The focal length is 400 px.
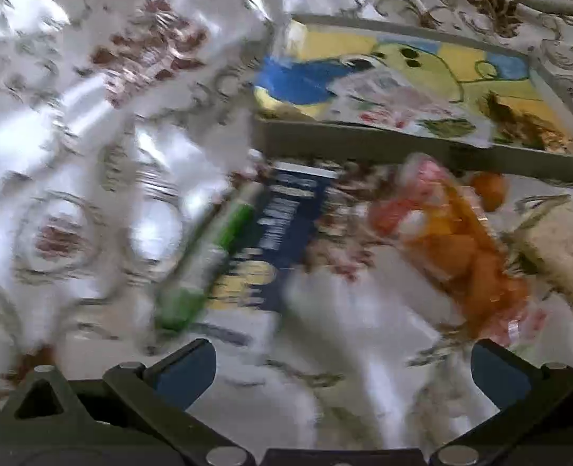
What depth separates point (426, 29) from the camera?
45.3cm

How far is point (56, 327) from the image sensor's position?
0.571ft

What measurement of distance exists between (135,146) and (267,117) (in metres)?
0.11

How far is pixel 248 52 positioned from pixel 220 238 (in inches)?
11.65

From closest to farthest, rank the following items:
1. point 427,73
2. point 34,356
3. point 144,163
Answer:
point 34,356 < point 144,163 < point 427,73

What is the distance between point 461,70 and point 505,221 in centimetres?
27.1

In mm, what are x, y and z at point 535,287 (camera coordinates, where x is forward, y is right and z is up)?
(231, 170, -37)

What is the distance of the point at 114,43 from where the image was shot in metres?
0.40

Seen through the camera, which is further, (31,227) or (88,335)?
(31,227)

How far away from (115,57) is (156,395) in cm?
42.7

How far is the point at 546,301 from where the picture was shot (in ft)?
0.73

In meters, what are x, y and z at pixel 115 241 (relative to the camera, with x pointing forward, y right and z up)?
(0.219, -0.102, -0.004)

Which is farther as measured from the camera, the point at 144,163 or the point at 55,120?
the point at 55,120

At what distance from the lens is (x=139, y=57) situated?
39.3 centimetres

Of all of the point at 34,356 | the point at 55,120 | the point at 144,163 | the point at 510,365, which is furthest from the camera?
the point at 55,120

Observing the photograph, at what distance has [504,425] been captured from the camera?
6.1cm

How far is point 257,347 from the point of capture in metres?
0.19

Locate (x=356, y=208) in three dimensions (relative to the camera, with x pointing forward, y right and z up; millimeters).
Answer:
(270, 48, 17)

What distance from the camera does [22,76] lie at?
0.32m

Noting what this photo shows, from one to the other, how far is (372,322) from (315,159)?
0.541 feet

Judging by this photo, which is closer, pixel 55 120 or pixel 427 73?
pixel 55 120

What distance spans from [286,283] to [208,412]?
0.08 meters

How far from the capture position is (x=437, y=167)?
0.763 feet
